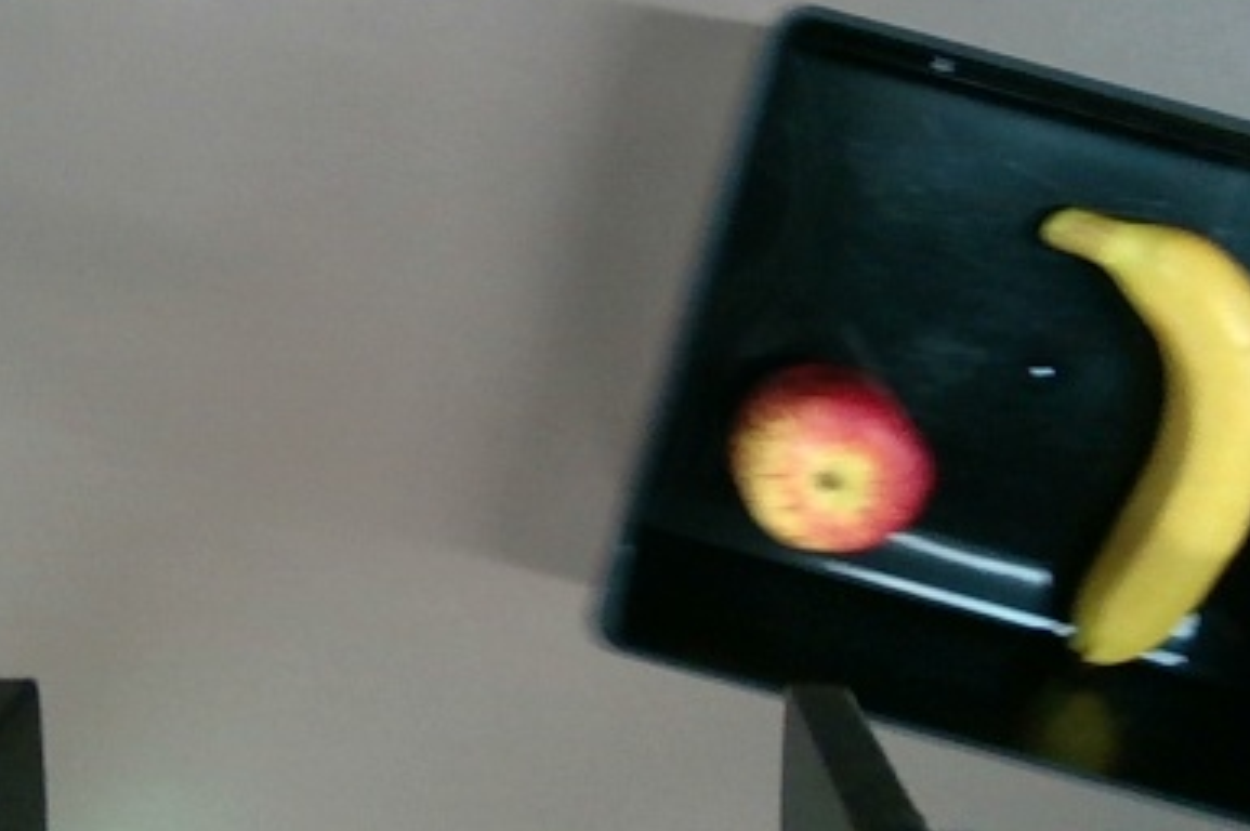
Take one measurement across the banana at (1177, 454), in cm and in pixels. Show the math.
Physical size ≈ 15.7 cm
Endpoints: (1159, 224), (1190, 612)
Size in pixels = sqrt((1190 - 1159)^2 + (612 - 224)^2) = 389 px
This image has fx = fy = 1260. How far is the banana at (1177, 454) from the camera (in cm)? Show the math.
Depth = focal length * physical size / size in pixels = 1260 * 15.7 / 389 = 50.9 cm
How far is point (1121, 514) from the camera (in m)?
0.528
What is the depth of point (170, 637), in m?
0.598
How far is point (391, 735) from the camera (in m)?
0.596
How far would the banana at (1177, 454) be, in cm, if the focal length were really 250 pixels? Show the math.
Depth = focal length * physical size / size in pixels = 250 * 15.7 / 389 = 10.1 cm
